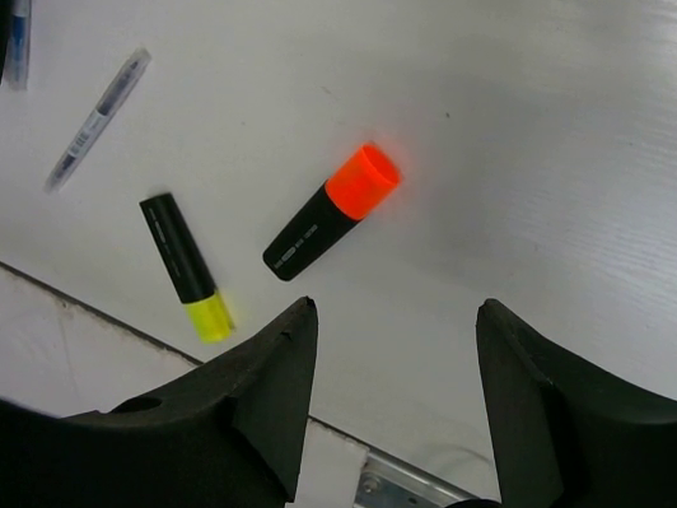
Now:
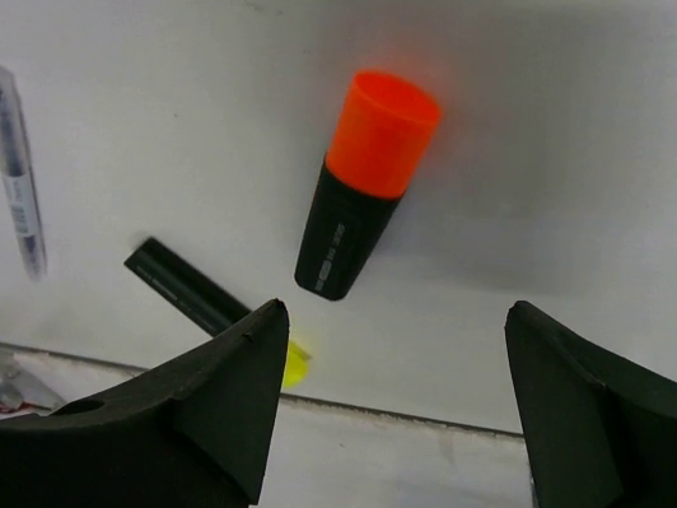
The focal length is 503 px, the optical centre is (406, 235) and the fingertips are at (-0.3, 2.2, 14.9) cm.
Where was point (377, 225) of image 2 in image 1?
[338, 234]
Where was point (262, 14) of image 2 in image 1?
[328, 96]
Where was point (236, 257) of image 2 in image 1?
[224, 227]
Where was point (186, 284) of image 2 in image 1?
[177, 234]
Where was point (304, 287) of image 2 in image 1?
[267, 263]
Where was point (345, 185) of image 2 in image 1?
[331, 202]
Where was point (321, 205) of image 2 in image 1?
[308, 210]
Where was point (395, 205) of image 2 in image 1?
[354, 224]
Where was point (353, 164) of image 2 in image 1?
[341, 192]
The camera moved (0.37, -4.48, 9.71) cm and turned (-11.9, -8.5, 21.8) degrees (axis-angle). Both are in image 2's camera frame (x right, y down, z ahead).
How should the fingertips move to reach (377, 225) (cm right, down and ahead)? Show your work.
Same point in image 1: (338, 234)
Lens distortion: small
Without the rotation = (338, 234) rotated by (11.9, 8.5, -21.8) degrees = (396, 143)
Shift in y = 143 - 225 = -82 px
Pixels from centre = 143 - 235 = -92 px
Depth = (focal length * move down - pixels from centre * move ahead) / shift = (503 * (-4.48) - (-92) * 9.71) / (-82) = (-2253.44 - (-893.32)) / (-82) = -1360.12 / (-82) = 16.6 cm
Right of the camera = (x - centre x) * depth / focal length = (377 - 406) * 16.6 / 503 = -1.0 cm
Down from the camera = (y - centre y) * depth / focal length = (225 - 235) * 16.6 / 503 = -0.3 cm
Offset = (right, down, depth) - fingertips = (-1.0, -0.3, 16.6) - (-0.3, 2.2, 14.9) = (-0.7, -2.5, 1.7) cm
Would the fingertips close on that exact spot? no
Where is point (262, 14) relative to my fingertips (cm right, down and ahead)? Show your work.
Same point in image 1: (328, 96)
Lens distortion: small
Without the rotation = (328, 96) rotated by (11.9, 8.5, -21.8) degrees = (330, 10)
Shift in x = 330 - 262 = 68 px
Pixels from centre = 330 - 406 = -76 px
Depth = (focal length * move right - pixels from centre * move ahead) / shift = (503 * 0.37 - (-76) * 9.71) / 68 = (186.11 - (-737.96)) / 68 = 924.07 / 68 = 13.6 cm
Right of the camera = (x - centre x) * depth / focal length = (262 - 406) * 13.6 / 503 = -3.9 cm
Down from the camera = (y - centre y) * depth / focal length = (14 - 235) * 13.6 / 503 = -6.0 cm
Offset = (right, down, depth) - fingertips = (-3.9, -6.0, 13.6) - (-0.3, 2.2, 14.9) = (-3.6, -8.2, -1.3) cm
Would the fingertips close on that exact spot? no
